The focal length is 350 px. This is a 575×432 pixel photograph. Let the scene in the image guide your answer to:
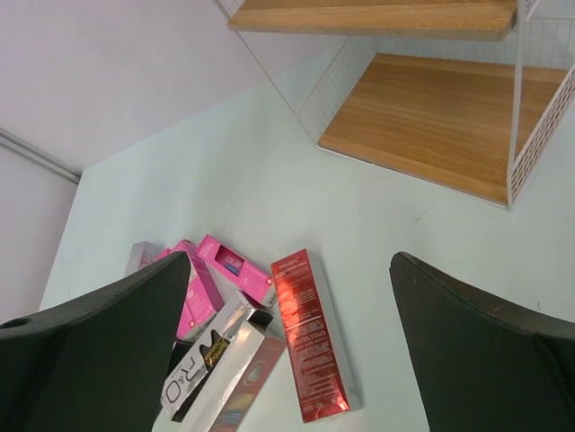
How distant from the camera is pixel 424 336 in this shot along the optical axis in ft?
0.368

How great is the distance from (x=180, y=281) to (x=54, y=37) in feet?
2.395

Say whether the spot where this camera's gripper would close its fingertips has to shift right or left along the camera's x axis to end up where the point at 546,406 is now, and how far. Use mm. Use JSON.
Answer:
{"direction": "right", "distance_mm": 46}

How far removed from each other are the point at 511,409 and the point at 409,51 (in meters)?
0.587

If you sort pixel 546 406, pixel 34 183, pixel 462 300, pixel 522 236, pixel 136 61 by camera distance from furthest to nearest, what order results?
pixel 34 183, pixel 136 61, pixel 522 236, pixel 462 300, pixel 546 406

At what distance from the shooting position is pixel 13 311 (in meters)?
0.789

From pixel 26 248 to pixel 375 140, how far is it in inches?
33.81

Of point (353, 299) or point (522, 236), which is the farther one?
point (353, 299)

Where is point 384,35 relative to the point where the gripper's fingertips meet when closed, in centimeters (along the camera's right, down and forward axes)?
(7.1, -15.3, 10.9)

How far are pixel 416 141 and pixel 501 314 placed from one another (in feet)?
1.423

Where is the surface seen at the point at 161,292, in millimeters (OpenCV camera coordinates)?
(-44, 25, 118)

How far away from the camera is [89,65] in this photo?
27.16 inches

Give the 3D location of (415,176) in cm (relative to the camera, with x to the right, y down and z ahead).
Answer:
(16.5, -5.5, 46.5)

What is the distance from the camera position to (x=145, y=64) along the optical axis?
693mm

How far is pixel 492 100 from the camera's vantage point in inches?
17.55

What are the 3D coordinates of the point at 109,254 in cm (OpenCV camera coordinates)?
(-39.1, 7.6, 74.7)

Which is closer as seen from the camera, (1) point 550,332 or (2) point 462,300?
(1) point 550,332

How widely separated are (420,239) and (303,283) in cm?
15.5

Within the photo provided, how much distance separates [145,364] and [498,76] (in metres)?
0.526

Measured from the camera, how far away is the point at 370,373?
0.396 m

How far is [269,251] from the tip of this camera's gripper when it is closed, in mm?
391

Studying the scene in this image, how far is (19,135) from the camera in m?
0.858

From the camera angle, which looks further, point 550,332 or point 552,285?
point 552,285

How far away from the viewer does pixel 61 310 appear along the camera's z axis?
0.086m

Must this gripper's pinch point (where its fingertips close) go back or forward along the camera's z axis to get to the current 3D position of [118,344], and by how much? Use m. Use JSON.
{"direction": "back", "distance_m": 0.059}

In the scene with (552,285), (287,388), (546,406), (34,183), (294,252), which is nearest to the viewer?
(546,406)

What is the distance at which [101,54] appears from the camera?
2.200ft
